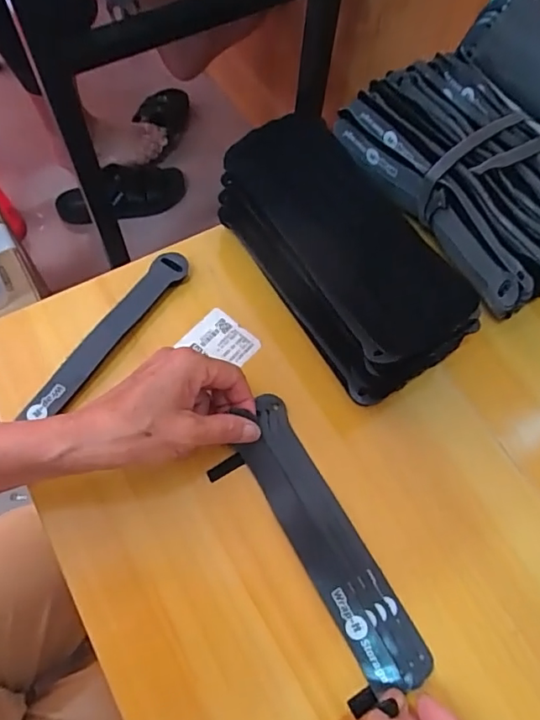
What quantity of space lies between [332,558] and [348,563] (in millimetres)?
11

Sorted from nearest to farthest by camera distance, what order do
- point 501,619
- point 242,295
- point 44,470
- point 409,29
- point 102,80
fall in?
point 44,470 → point 501,619 → point 242,295 → point 409,29 → point 102,80

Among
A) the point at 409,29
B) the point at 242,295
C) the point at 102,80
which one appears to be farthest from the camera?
the point at 102,80

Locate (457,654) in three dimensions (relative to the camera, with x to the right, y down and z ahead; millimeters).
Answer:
(114, 180, 317)

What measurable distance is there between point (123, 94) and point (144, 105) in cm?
5.2

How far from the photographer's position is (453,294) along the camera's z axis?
340 millimetres

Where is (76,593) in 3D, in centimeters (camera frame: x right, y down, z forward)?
(-12.2, 14.7, 32.8)

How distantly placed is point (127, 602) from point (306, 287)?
239 mm

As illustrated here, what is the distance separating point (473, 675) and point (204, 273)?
33.8cm

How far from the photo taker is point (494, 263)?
0.36m

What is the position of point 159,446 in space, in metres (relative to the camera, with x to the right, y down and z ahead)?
(-0.065, 0.050, 0.304)

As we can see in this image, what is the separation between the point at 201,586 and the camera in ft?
1.09

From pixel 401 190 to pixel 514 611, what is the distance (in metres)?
0.31

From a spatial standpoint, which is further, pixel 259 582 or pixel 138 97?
pixel 138 97

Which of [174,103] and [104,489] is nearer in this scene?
[104,489]

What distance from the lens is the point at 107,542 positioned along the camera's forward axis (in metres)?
0.34

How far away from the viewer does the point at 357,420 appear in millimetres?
392

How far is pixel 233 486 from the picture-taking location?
354 millimetres

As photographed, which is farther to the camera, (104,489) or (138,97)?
(138,97)

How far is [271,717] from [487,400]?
0.869 ft

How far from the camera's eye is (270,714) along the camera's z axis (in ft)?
0.99

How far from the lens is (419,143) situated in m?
0.39

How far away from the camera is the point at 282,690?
30.7 cm
